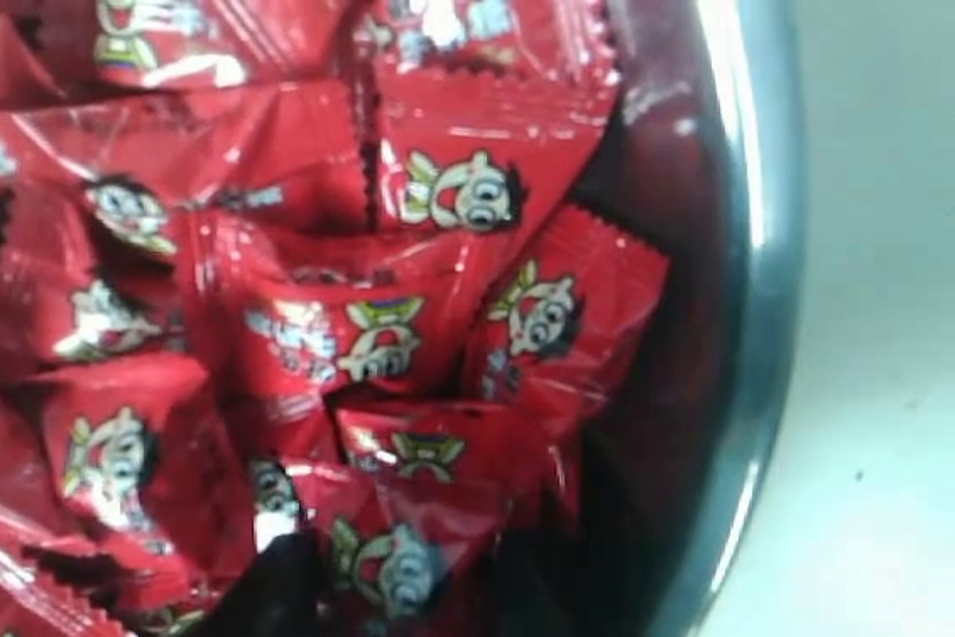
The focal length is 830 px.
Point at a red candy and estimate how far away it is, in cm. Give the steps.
Location: (555, 342)
Opposite edges: (519, 409), (611, 226)
Size in the image = √((611 - 519)² + (409 - 226)²) = 205 px
Actual size ≈ 2.7 cm
Depth = focal length × actual size / size in the image = 830 × 2.7 / 205 = 10.9 cm
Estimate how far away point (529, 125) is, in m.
0.105
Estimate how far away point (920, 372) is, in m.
0.140
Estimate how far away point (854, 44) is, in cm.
12.0
